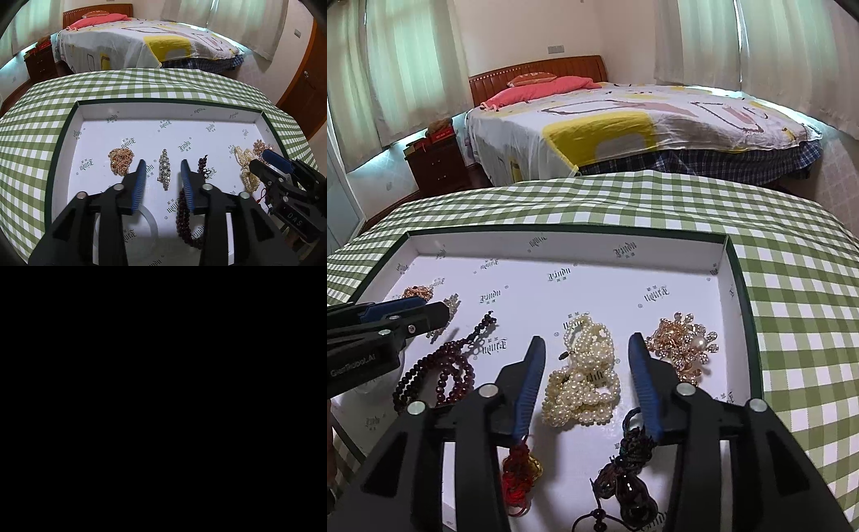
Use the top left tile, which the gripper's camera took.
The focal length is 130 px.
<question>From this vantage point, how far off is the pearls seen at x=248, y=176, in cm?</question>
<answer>Roughly 13.6 cm from the viewpoint.</answer>
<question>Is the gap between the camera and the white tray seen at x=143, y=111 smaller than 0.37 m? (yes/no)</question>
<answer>Yes</answer>
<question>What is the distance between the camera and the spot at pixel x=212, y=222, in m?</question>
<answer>Around 0.048 m.</answer>
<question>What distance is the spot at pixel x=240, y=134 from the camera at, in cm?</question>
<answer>That's 19.1 cm.</answer>
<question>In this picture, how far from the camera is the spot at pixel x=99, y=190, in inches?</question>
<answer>It's about 4.4 in away.</answer>
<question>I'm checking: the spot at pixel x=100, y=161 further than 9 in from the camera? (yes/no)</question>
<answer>No</answer>
